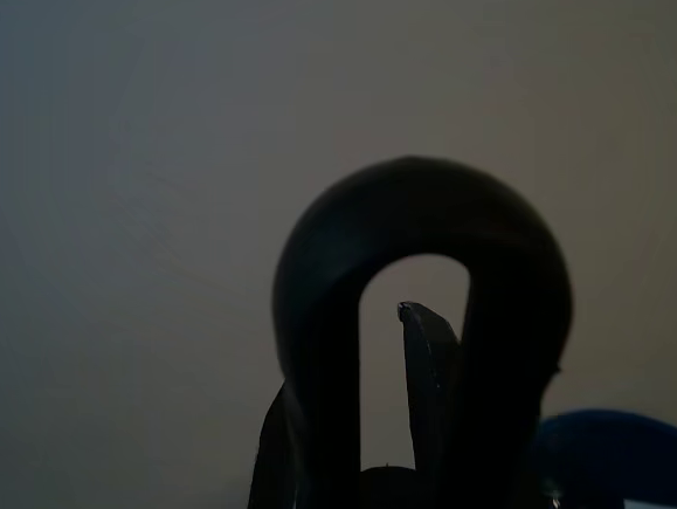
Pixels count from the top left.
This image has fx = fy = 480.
What's the depth of the surface at x=257, y=8 in this frame? In centimetres, please. Roughly is fine. Use a full sentence.
=> The depth of the surface at x=257, y=8 is 34cm.
Give me the depth of the surface at x=139, y=136. In centimetres, please. Roughly is fine. Use a full sentence.
=> The distance between the lens and the surface at x=139, y=136 is 37cm.
How far does the camera sit from the surface at x=525, y=140? In centimetres, please. Roughly is fine. Use a full sentence.
=> Seen from the camera, the surface at x=525, y=140 lies at a depth of 41cm.
Would you say the surface at x=519, y=495 sits under 9cm away from the camera?
=> Yes
distance from camera to the surface at x=642, y=211? In centimetres, please. Roughly is fine. Use a full sentence.
=> From the viewpoint of this photo, the surface at x=642, y=211 is 44cm away.
